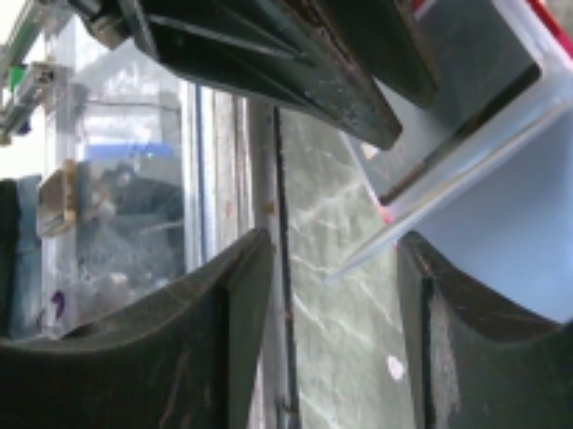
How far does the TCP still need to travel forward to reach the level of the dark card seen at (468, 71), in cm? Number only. 6.4
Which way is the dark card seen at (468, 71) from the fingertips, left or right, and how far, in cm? 4.6 to the right
